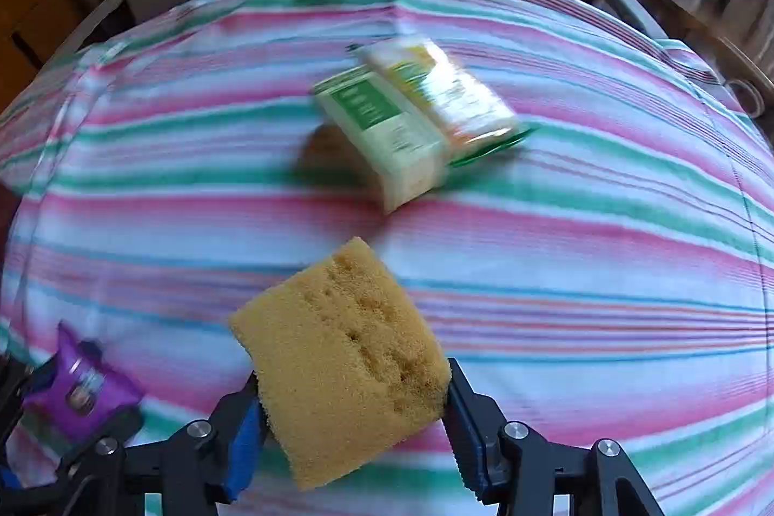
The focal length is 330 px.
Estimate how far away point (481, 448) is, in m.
0.072
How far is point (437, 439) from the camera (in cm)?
11.7
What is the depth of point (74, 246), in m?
0.161
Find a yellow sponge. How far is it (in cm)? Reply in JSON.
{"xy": [342, 358], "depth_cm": 9.4}
